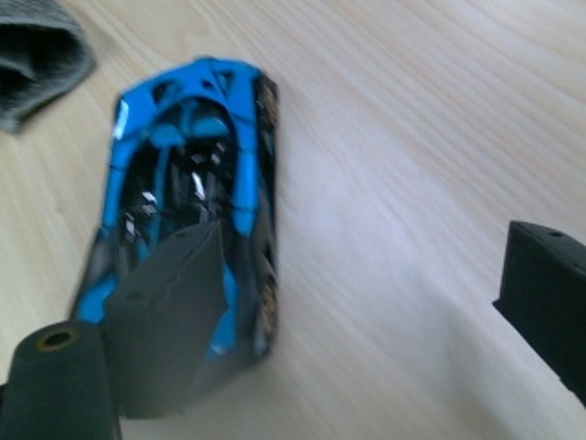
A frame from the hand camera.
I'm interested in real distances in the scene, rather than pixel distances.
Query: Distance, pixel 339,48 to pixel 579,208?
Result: approx. 0.131 m
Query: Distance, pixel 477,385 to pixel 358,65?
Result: approx. 0.149 m
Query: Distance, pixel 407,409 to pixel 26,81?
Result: approx. 0.246 m
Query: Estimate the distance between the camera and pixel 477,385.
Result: approx. 0.125 m
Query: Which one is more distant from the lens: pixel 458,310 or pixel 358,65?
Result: pixel 358,65
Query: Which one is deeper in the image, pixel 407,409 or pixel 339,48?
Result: pixel 339,48
